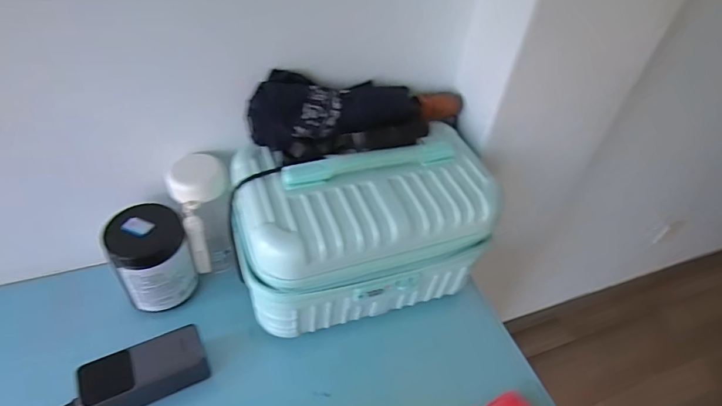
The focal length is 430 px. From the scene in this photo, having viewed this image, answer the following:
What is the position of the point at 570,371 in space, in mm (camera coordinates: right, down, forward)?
(686, 551, 1398)

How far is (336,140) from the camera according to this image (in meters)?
0.546

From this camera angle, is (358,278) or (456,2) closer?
(358,278)

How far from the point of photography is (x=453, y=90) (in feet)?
2.101

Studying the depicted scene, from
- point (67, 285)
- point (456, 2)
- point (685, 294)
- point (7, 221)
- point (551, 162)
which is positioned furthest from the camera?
point (685, 294)

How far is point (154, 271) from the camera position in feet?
1.679

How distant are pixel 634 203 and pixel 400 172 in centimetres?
123.0

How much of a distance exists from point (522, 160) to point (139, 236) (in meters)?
1.124

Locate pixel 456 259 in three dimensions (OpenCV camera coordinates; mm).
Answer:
(120, 71, 538)

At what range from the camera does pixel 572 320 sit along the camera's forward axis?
1.411 m

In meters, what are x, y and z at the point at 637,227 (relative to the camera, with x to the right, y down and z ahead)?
(0.920, 0.083, 1.421)

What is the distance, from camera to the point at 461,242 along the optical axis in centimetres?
51.7

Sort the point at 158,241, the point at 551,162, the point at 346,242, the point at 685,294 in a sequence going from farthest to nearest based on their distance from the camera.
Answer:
the point at 685,294 > the point at 551,162 > the point at 158,241 > the point at 346,242

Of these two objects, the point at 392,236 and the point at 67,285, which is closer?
the point at 392,236

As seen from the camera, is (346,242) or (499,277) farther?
(499,277)

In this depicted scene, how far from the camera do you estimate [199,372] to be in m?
0.507

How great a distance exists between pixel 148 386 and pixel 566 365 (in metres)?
1.352

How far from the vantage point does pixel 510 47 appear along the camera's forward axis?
547 millimetres

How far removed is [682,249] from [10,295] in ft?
6.590

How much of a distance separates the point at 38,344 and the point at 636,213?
1.718m

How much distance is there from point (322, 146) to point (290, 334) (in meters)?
0.239

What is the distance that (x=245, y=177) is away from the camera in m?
0.506

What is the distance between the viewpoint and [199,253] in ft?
1.812
